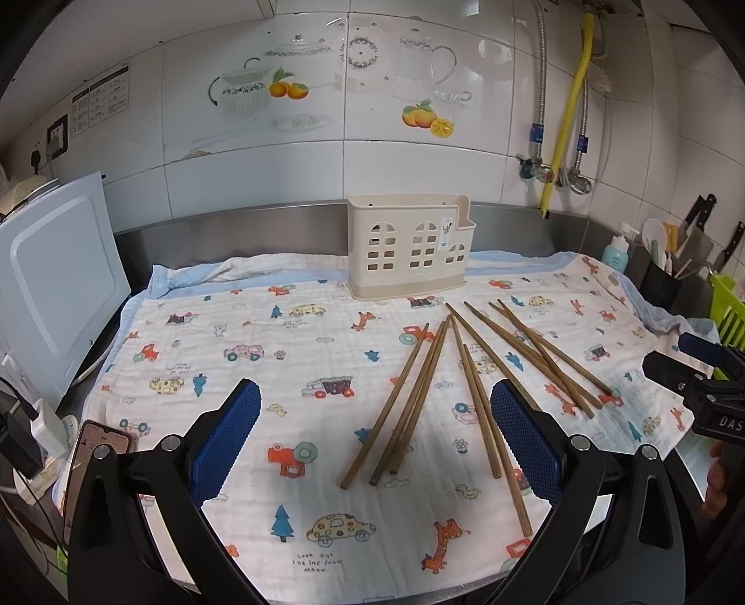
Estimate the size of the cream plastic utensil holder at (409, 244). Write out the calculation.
Physical span ≈ 15.6 cm
Edge pixels: (410, 194), (413, 296)
Span in pixels = √((413 − 410)² + (296 − 194)²) = 102 px
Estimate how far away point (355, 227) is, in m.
0.367
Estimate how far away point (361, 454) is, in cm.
22.4
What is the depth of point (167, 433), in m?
0.209
